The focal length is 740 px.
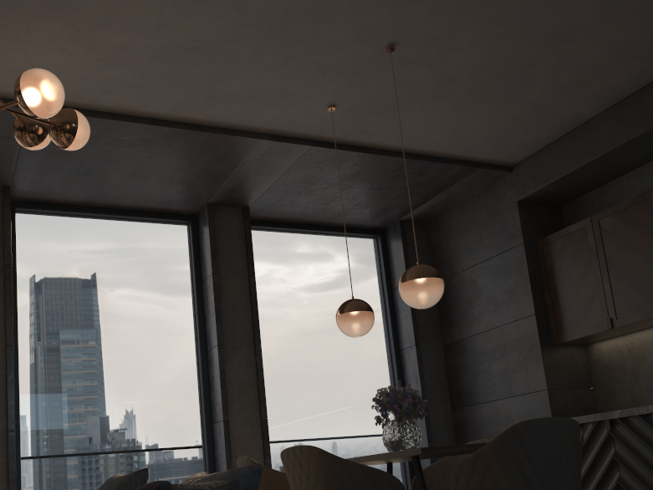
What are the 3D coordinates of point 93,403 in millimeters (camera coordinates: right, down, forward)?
(-1783, 1202, 5463)

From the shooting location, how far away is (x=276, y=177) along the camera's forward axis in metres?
5.84

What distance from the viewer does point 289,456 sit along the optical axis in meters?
3.35

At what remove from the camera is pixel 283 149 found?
5387mm

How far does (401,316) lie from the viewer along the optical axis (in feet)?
22.7

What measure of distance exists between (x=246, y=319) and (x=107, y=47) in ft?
8.54

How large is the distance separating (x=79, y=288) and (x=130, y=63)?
84.7 inches

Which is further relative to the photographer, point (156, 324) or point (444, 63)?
point (156, 324)

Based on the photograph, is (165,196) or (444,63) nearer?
(444,63)

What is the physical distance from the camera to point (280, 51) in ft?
14.2

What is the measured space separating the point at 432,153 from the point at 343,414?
2.37m

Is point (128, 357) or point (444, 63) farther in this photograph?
point (128, 357)

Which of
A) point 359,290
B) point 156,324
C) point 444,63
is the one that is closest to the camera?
point 444,63

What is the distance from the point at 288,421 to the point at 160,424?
1125mm

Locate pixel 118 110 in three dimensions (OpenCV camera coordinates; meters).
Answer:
(-1.31, -0.84, 4.72)

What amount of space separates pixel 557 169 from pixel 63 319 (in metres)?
3.95

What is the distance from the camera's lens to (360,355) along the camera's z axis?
6.74m

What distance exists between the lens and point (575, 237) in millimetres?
5813

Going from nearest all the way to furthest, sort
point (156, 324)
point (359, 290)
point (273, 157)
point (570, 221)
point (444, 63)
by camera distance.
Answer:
1. point (444, 63)
2. point (273, 157)
3. point (156, 324)
4. point (570, 221)
5. point (359, 290)

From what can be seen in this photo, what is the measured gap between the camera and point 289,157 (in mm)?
5527

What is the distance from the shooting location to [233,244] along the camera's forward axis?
6.19 metres

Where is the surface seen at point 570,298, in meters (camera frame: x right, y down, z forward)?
(1.88, 0.42, 5.80)

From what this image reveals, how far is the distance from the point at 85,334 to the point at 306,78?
2.62 meters
